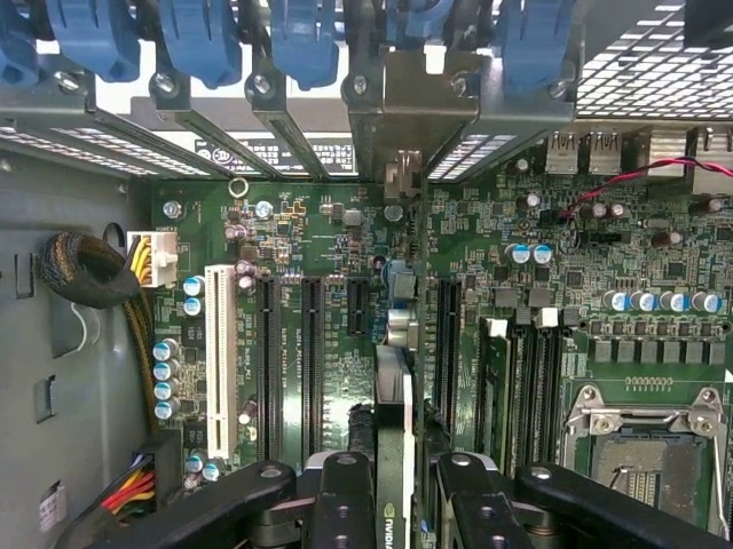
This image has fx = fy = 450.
Operator: How far would I have to move to get from the gpu seen at column 394, row 434 to the surface at column 83, row 445 in a straight line? Use inches.
Robot: Somewhere around 5 in.
Operator: The surface at column 280, row 408 is how far from the motherboard seen at column 574, row 296? Use inches.
Robot: Just about 6 in.
Operator: please estimate depth for the surface at column 68, row 514
Use inches.
Robot: 6 in, roughly.
Operator: Is the motherboard seen at column 574, row 296 or the gpu seen at column 394, row 434 the nearer one?
Robot: The gpu is closest.
